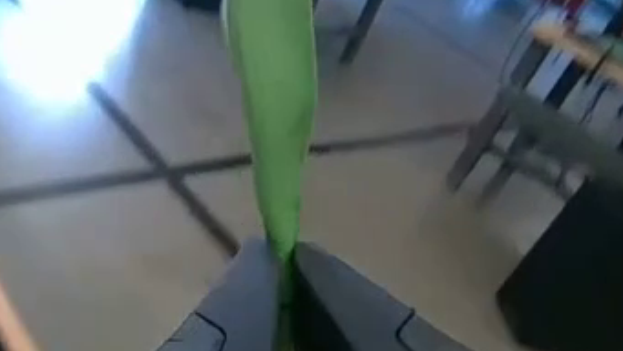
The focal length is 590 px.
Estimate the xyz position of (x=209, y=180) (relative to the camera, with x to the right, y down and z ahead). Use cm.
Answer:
(-37.9, 1.6, 214.1)

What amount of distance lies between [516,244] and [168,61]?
177.6cm

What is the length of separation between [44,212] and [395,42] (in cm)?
321.7

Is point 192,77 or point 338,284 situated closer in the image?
point 338,284

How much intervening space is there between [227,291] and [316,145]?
260.8 cm

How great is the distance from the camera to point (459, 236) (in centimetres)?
254.6

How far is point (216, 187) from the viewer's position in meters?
2.121

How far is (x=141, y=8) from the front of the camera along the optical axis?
3144mm

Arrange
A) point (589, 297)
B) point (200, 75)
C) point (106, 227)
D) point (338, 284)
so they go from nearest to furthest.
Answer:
point (338, 284), point (106, 227), point (589, 297), point (200, 75)

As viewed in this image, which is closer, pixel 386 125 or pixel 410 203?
pixel 410 203

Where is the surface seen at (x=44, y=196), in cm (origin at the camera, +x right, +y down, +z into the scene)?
(-81.2, 6.4, 171.4)

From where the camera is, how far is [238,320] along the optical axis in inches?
2.85

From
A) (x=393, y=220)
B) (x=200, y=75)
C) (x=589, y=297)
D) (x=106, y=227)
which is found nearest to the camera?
(x=106, y=227)

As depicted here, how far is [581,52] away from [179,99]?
1.567 m

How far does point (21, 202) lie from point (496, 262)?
1.818m

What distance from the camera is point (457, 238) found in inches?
99.47

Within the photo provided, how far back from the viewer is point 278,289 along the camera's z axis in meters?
0.085

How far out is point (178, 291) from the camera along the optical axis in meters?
1.641

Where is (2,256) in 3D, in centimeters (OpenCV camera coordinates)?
(-81.3, 21.5, 146.8)

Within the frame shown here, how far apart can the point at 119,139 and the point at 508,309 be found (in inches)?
60.61

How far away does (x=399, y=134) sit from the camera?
3122mm

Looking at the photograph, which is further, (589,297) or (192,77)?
(192,77)

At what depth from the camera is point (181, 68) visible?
108.51 inches
